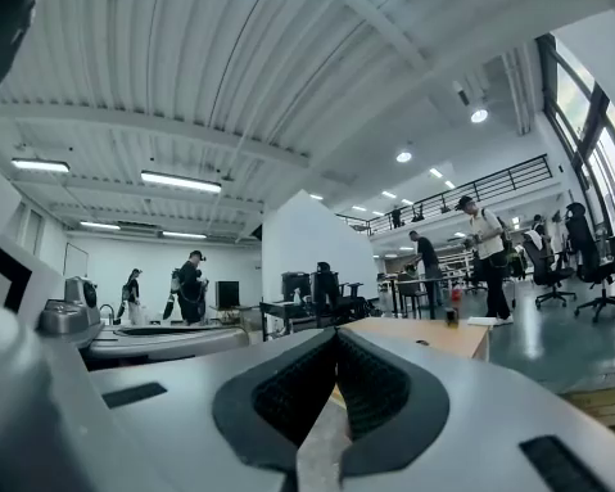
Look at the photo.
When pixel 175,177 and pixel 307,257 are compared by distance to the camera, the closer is pixel 175,177.
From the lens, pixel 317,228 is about 5.0m away.
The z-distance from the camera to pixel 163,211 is 4.3m.
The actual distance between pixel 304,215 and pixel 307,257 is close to 1.1m.
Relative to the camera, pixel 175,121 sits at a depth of 1.8m.
